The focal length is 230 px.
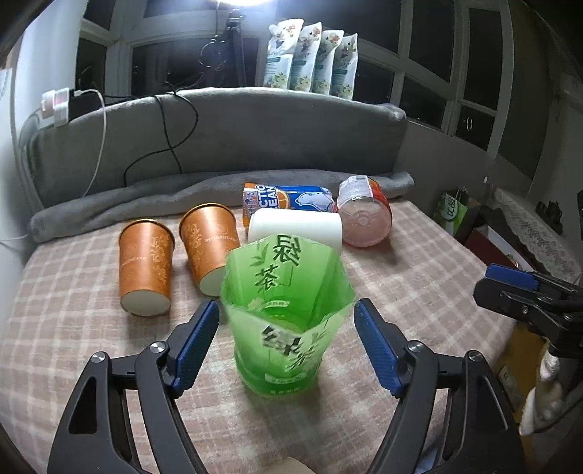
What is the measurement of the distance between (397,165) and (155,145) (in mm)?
530

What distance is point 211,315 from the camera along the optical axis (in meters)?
0.100

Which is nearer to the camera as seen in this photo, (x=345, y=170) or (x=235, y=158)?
(x=235, y=158)

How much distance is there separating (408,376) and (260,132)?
0.383m

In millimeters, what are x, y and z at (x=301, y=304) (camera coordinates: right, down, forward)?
(6, 42, 135)

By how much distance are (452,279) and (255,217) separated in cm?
29.7

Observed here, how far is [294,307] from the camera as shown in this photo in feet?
0.451

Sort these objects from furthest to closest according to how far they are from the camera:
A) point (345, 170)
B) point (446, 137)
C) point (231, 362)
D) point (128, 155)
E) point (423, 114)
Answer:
point (423, 114) > point (446, 137) > point (345, 170) > point (128, 155) > point (231, 362)

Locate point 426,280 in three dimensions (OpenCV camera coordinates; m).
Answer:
(0.188, 0.060, 0.267)

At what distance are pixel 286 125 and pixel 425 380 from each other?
396 millimetres

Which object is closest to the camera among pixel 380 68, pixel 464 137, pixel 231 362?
pixel 231 362

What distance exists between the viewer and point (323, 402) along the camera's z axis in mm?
142

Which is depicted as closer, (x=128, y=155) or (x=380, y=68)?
(x=128, y=155)

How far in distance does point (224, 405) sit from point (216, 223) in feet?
0.564

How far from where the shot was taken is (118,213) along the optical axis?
0.941 ft

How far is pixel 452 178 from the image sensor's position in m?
0.611

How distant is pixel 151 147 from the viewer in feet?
0.965

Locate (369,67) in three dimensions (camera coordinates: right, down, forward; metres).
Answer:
(0.469, -1.020, 1.003)

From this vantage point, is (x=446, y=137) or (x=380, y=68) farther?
(x=380, y=68)

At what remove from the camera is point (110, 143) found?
0.256 m

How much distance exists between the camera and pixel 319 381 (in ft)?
0.519

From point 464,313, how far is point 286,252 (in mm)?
271

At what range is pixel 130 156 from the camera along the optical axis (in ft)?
0.942
